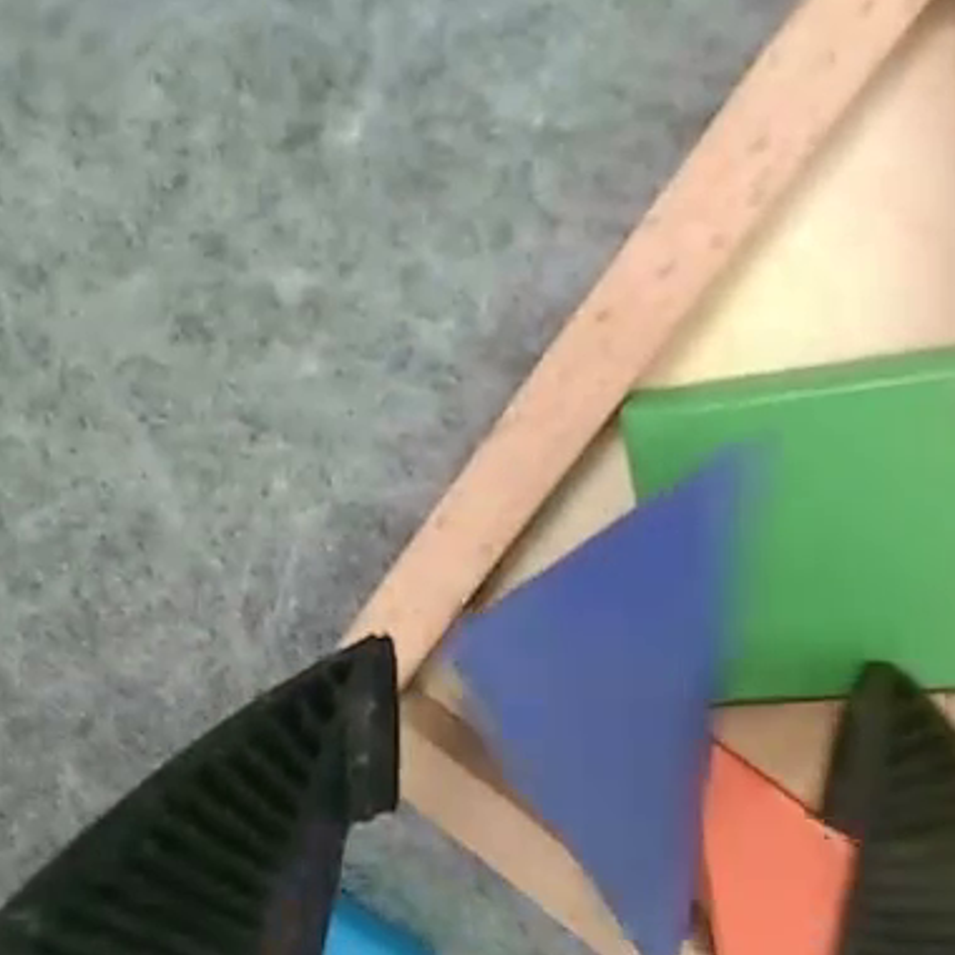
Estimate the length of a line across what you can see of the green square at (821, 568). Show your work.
Physical size ≈ 3.8 cm
Endpoints: (797, 370), (837, 694)
Apparent size = √((837 − 797)² + (694 − 370)²) = 326 px
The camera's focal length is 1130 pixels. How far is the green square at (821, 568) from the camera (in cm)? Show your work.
Distance from the camera = focal length × physical size / apparent size = 1130 × 3.8 / 326 = 13.2 cm
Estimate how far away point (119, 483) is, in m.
0.164
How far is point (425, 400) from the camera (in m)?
0.148
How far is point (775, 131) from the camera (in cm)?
12.1
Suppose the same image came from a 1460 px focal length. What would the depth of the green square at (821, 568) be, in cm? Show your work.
Distance from the camera = focal length × physical size / apparent size = 1460 × 3.8 / 326 = 17.0 cm
